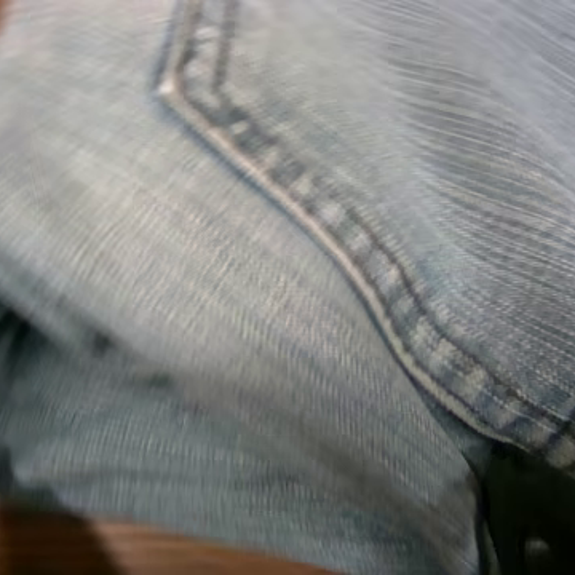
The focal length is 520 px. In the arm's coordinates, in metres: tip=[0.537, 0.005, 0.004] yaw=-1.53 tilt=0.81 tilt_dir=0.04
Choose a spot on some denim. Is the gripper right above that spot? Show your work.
Denim: pixel (388, 317)
Spot straight below the gripper: (230, 473)
Error right in the image ≈ 0.036 m
Error up in the image ≈ 0.035 m
Image right, in the arm's axes = (cos(yaw), sin(yaw)) = (cos(-1.53), sin(-1.53)) = (0.041, -0.999)
Image up, in the arm's axes = (-sin(yaw), cos(yaw)) = (0.999, 0.041)
Move = error right * image right + error up * image up = 0.036 * (0.041, -0.999) + 0.035 * (0.999, 0.041) = (0.036, -0.035) m
Target = tip + move = (0.537, 0.005) + (0.036, -0.035) = (0.573, -0.030) m
Distance to move = sqrt(0.036^2 + (-0.035)^2) = 0.050 m
Lined up (within 0.02 m)? 0.050 >= 0.02, so no
